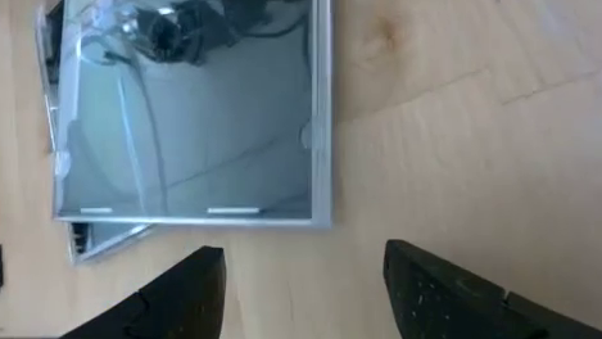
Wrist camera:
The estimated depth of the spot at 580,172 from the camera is 9.6 centimetres.
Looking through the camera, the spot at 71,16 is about 18.8 centimetres away.
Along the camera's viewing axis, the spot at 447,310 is 7.8 centimetres out.
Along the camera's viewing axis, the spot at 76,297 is 18.1 centimetres out.
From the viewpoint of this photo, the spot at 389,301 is 11.3 centimetres away.
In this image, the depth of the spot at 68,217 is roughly 17.8 centimetres.
